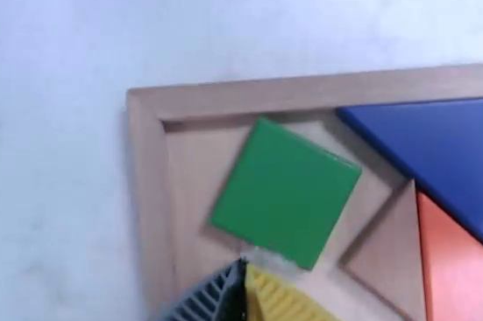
To put a marker next to the green square on the side nearest the blue triangle at 439,155, should it go on the right or left of the green square in the photo?
Right.
Pushing the orange parallelogram away from the green square: right or left, camera view?
Right.
Which direction, right or left, would you tug the orange parallelogram to get it farther from the middle of the image?
Right.
If the image is revealed gradually from the bottom up, which of the blue triangle at 439,155 or the plain wood triangle at 393,261 appears first?
The plain wood triangle.
After applying np.flipud to the image, which would appear higher, the orange parallelogram or the green square?
The orange parallelogram.
